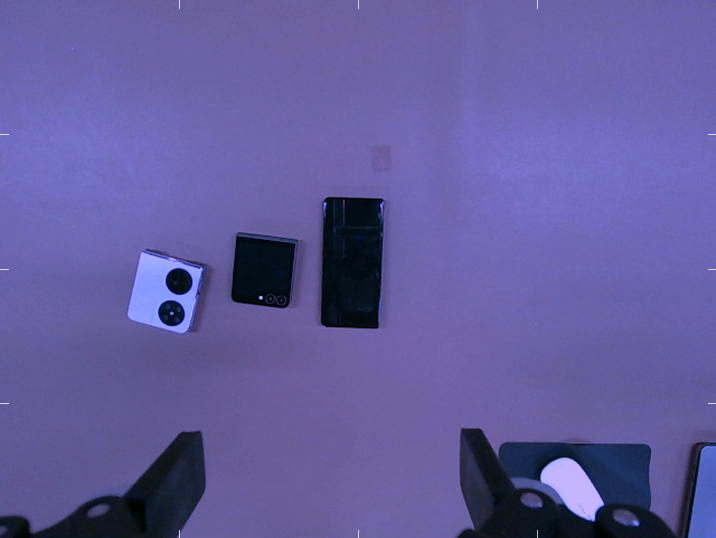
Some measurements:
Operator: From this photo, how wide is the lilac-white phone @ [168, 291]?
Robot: 7.7cm.
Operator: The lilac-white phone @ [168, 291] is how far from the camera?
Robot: 51.7cm.
